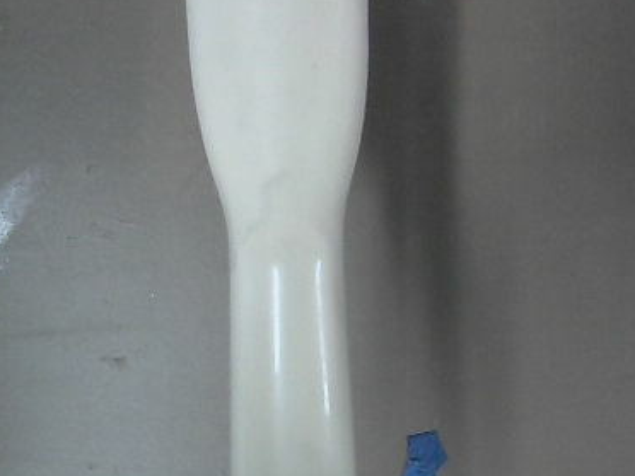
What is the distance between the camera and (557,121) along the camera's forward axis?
0.277 metres

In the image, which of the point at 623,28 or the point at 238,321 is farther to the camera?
the point at 623,28

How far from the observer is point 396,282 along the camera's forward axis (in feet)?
0.910

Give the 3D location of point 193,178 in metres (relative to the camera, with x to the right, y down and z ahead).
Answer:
(-0.042, -0.021, 0.272)

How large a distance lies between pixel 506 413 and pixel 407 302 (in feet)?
0.173

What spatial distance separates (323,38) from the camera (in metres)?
0.161

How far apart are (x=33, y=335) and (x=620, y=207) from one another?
0.206 meters

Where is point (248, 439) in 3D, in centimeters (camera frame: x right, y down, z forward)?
(-1.3, 3.8, 14.8)

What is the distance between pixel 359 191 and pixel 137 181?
76 millimetres

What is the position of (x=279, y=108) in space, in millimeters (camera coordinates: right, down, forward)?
(-8, -25, 158)

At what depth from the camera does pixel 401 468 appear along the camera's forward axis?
0.923 feet

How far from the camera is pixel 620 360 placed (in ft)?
0.928

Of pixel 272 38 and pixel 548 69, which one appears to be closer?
pixel 272 38

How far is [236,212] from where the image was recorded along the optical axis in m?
0.159

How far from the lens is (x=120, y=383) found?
0.275 metres

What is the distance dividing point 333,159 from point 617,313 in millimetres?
162

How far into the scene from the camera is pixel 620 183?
27.9 cm

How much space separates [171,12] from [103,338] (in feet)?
0.374

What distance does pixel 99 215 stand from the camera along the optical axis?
0.890 feet

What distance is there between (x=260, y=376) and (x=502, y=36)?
17.1 centimetres

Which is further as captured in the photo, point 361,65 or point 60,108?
point 60,108
